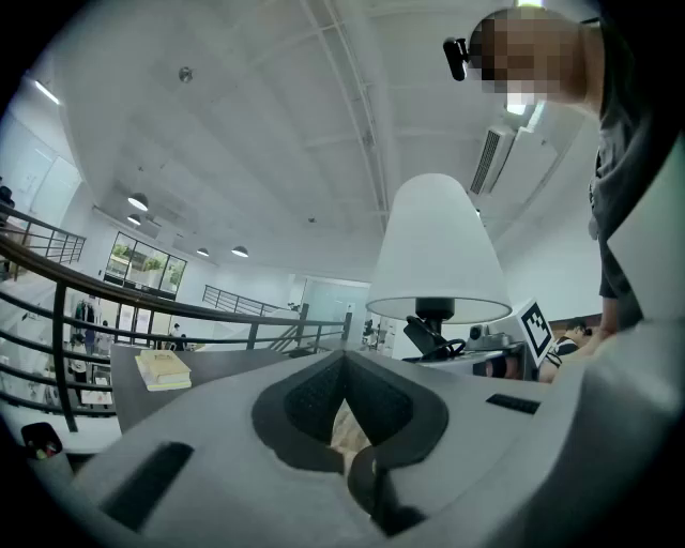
Can you tell if the point at (308,227) is more than 7 meters away from the camera? (yes/no)
no

From the camera, how far is the point at (249,207)? [metres] Reply in plain English.
It's about 4.36 meters away.

I'm wondering how far the point at (419,172) is from the point at (308,227). [metres] Reply in plain English.
About 3.70 meters.

How far away does the point at (419,172) sit from the point where this was shot? [metres] Reply in plain English.
The point at (419,172) sits about 2.43 meters away.

So how far is the point at (249,207) from the point at (339,284)? [metres] Reply in plain English.
That's roughly 3.97 meters.

